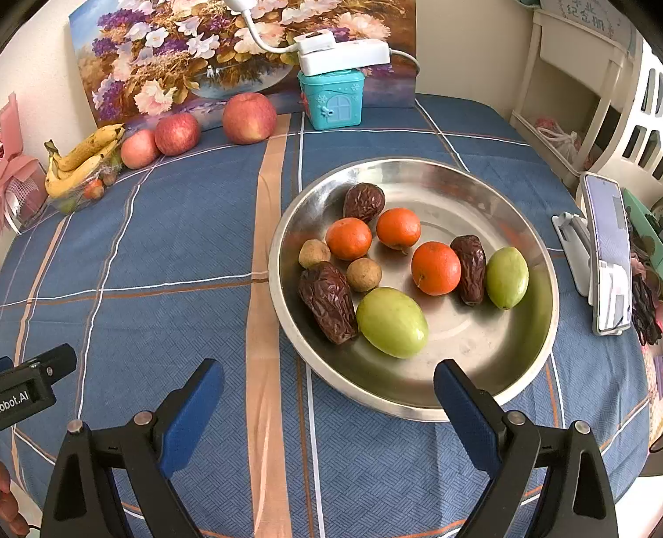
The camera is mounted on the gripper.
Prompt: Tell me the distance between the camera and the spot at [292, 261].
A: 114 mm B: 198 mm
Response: B: 198 mm

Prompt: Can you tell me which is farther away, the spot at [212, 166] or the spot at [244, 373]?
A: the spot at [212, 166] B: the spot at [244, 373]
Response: A: the spot at [212, 166]

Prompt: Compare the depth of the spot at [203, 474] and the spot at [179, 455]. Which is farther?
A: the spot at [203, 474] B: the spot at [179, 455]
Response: A: the spot at [203, 474]

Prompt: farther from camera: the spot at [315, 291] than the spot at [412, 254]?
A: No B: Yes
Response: A: No

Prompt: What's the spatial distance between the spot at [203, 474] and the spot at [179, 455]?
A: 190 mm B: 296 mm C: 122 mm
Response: C: 122 mm

